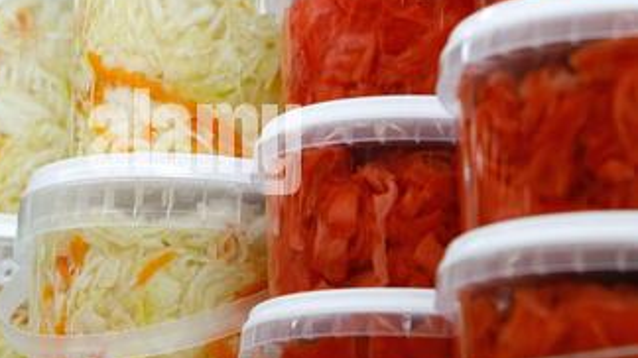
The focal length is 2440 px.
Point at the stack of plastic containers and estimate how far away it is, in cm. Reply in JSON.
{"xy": [361, 170], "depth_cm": 109.4}
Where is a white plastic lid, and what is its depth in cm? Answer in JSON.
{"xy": [146, 172], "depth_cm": 121.3}
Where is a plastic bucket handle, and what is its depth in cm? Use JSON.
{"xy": [121, 339], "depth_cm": 118.5}
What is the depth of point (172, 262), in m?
1.19
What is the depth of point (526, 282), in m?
0.95
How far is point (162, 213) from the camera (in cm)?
120.1
